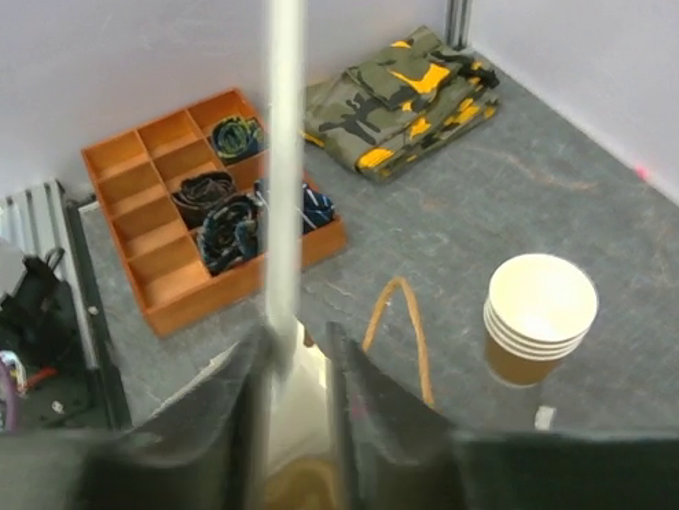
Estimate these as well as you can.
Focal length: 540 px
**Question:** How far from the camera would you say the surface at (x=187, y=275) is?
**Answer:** 67.8 cm

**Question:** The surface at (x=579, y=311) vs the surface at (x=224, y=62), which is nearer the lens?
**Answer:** the surface at (x=579, y=311)

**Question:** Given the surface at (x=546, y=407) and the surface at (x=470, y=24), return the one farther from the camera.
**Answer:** the surface at (x=470, y=24)

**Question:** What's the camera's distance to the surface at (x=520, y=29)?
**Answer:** 84.6 cm

